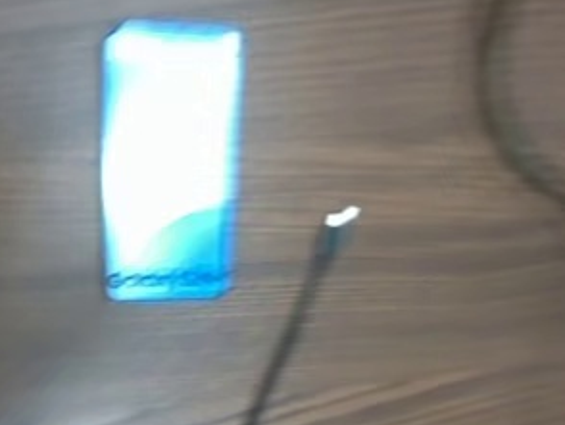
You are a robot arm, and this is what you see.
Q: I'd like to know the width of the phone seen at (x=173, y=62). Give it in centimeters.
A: around 8.1 centimeters
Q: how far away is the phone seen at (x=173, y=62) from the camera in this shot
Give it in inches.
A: around 14.1 inches
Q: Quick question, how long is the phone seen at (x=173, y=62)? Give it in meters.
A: around 0.161 meters
